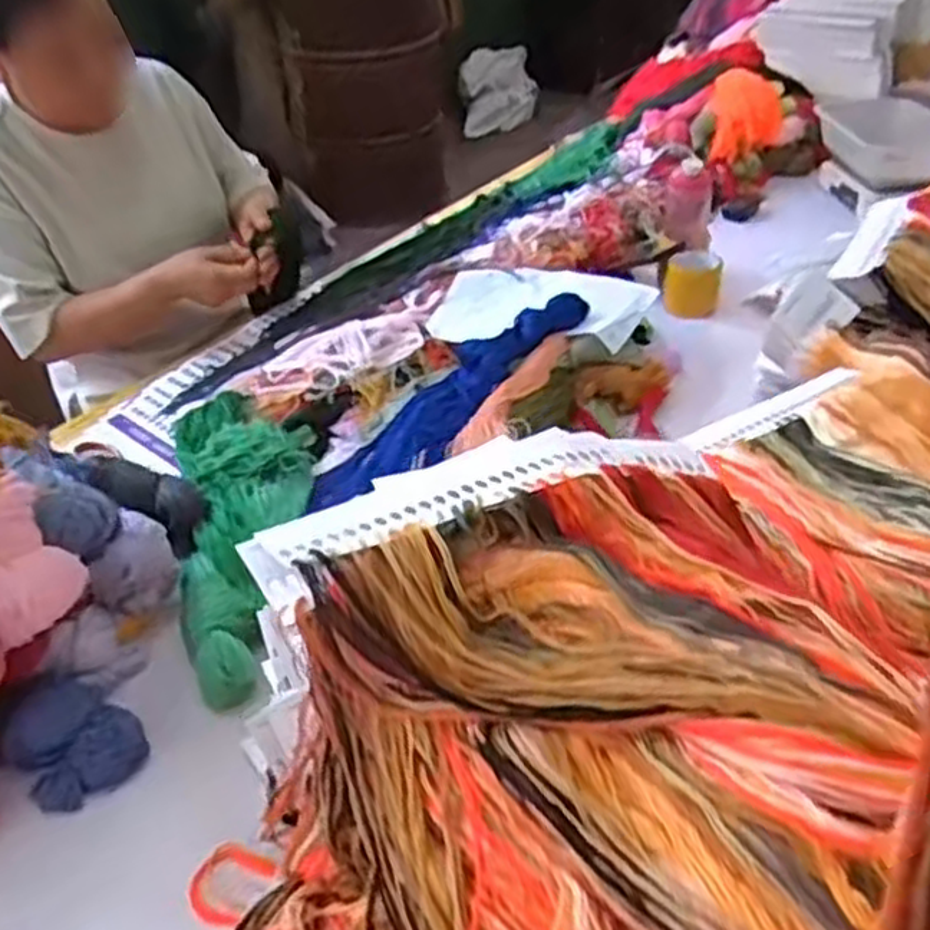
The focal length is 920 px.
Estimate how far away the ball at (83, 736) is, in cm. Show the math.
Endpoints: (27, 685), (109, 790)
Physical span ≈ 11.5 cm
Span in pixels = √((109 − 27)² + (790 − 685)²) = 133 px
Distance from the camera = focal length × physical span / span in pixels = 920 × 11.5 / 133 = 79.5 cm
